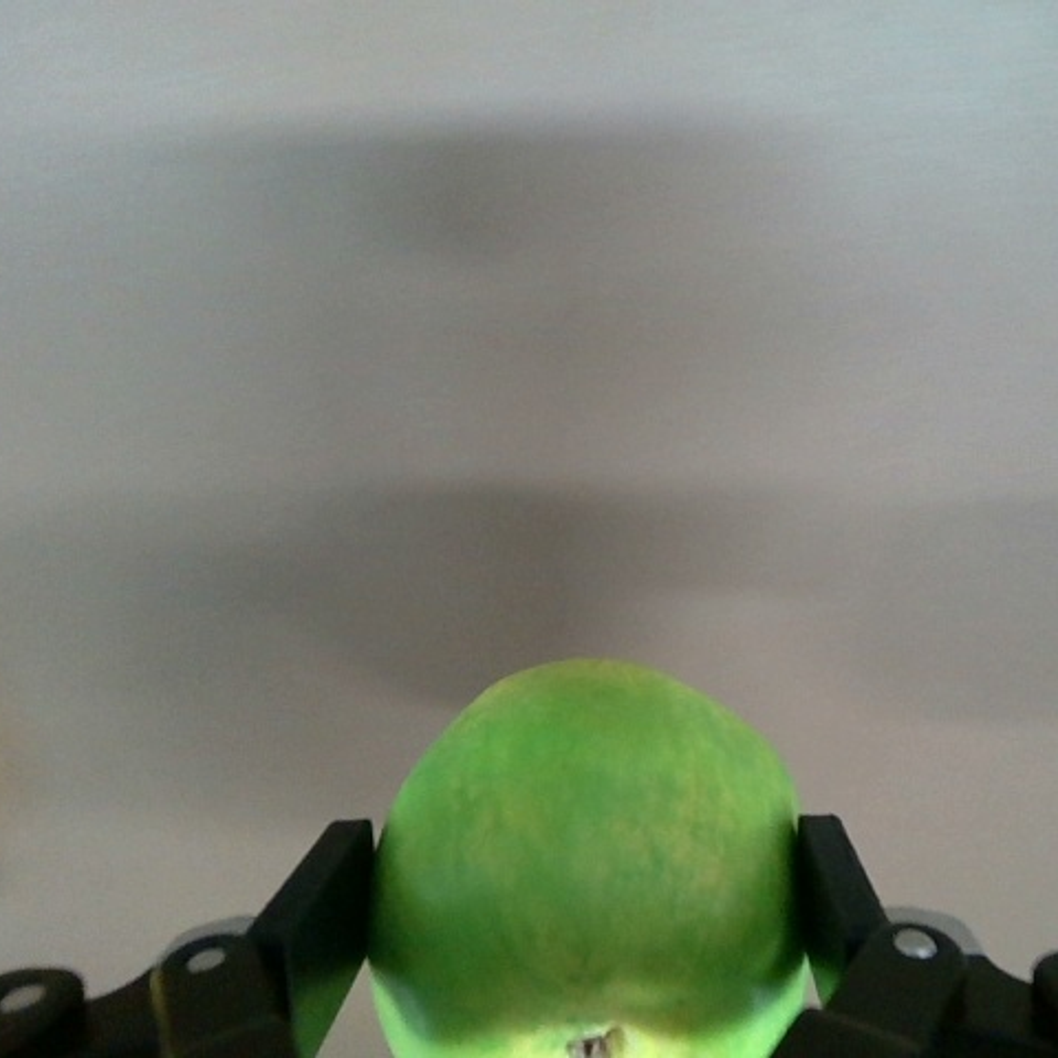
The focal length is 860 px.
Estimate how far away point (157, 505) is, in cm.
28.3
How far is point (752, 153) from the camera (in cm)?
22.2
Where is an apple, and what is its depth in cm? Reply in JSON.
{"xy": [585, 880], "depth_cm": 12.4}
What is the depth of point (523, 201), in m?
0.232
